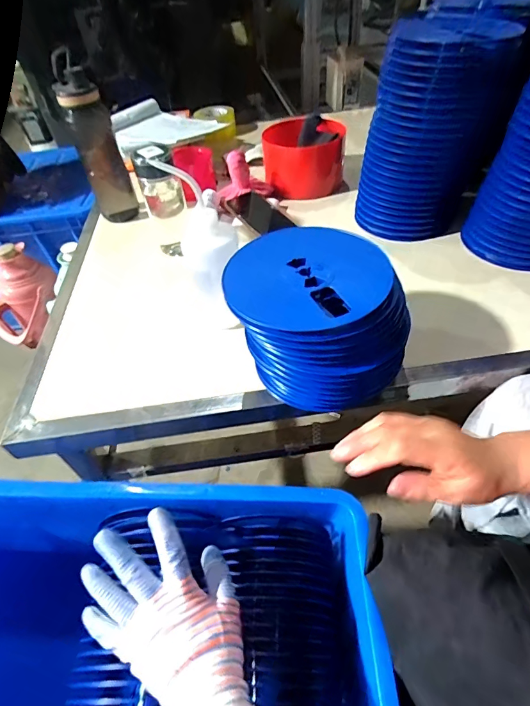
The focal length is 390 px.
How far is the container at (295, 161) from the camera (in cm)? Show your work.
Opposite edges: (263, 156), (344, 156)
Real span: about 17.2 cm
Span in pixels = 344 - 263 = 81 px
Depth = focal length * real span / span in pixels = 390 * 17.2 / 81 = 82.8 cm
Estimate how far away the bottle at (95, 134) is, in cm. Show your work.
Opposite edges: (60, 47), (128, 221)
Real span: about 34.9 cm
Span in pixels = sqrt((128 - 60)^2 + (221 - 47)^2) = 187 px
Depth = focal length * real span / span in pixels = 390 * 34.9 / 187 = 72.8 cm
